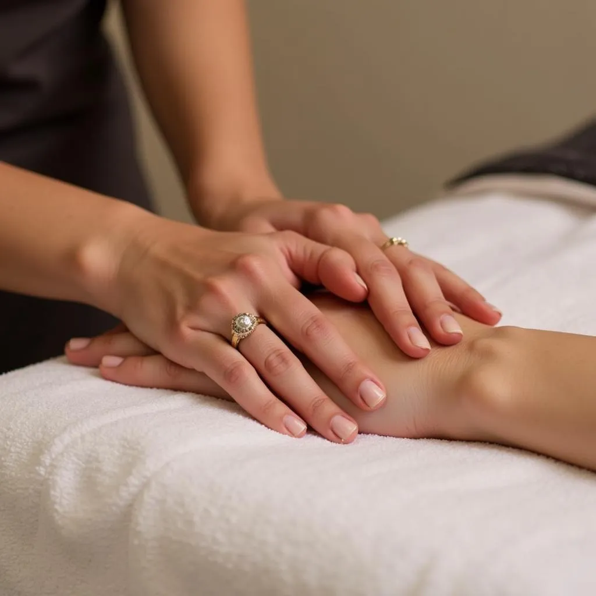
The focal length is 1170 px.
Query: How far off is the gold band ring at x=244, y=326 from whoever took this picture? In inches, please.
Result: roughly 22.2 in
